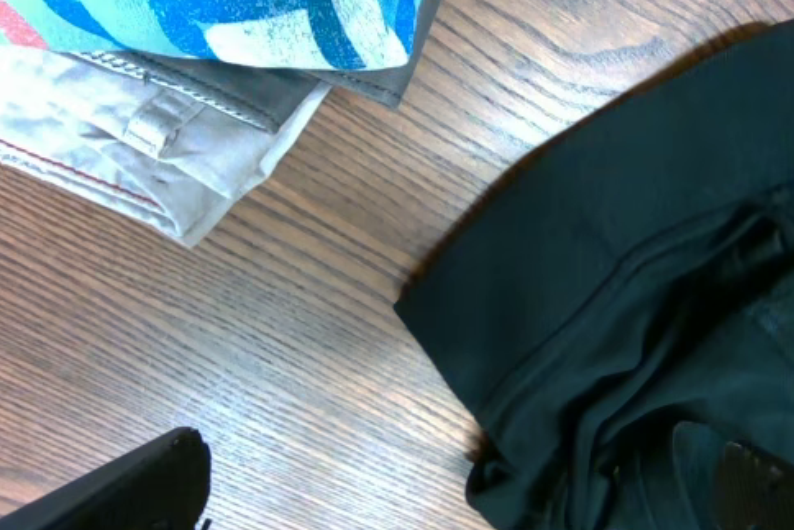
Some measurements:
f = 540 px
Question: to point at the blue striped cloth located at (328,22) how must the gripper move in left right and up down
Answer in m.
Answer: Slide 0.029 m to the left and 0.070 m up.

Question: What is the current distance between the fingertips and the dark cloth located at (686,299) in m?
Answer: It's 0.150 m.

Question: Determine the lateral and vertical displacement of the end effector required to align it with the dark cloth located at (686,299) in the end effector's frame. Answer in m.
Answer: To center the dark cloth located at (686,299) on the tool axis, the gripper moves 0.090 m to the right and 0.032 m down.

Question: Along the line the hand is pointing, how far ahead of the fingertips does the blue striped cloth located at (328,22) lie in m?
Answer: Roughly 0.056 m.

